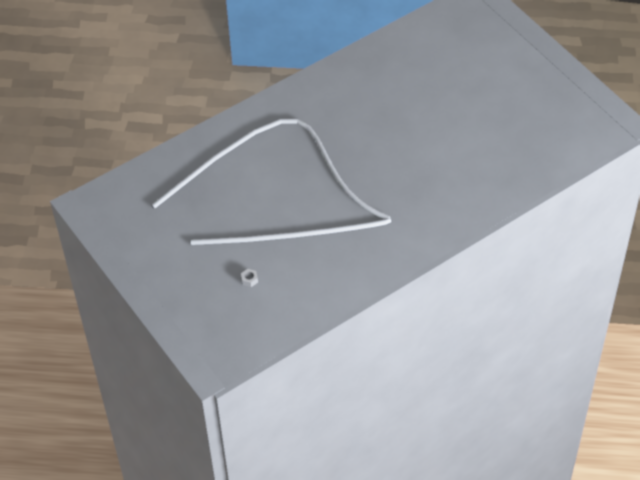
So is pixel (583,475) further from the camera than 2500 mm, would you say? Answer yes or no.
No
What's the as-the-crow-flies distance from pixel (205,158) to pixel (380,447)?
253 mm
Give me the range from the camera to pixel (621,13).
2936 mm
